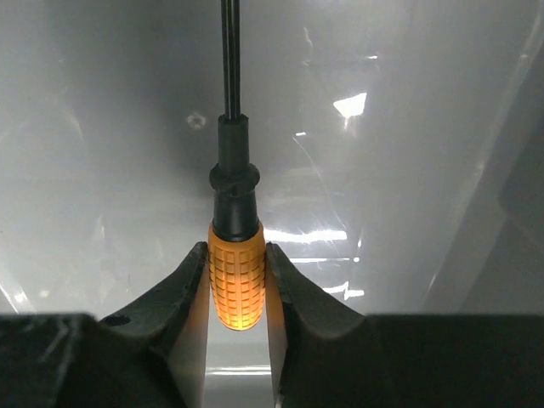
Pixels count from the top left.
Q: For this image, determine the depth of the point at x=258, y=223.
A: 13.4cm or so.
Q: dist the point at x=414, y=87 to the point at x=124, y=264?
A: Around 16.3cm, point to point.
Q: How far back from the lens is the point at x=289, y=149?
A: Looks like 15.7cm.
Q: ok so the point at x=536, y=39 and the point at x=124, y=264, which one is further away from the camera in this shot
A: The point at x=124, y=264, I'd say.
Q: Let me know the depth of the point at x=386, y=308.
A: Roughly 22.8cm from the viewpoint.
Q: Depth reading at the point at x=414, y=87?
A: The depth is 14.5cm.
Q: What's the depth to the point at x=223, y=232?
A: Maybe 12.8cm.
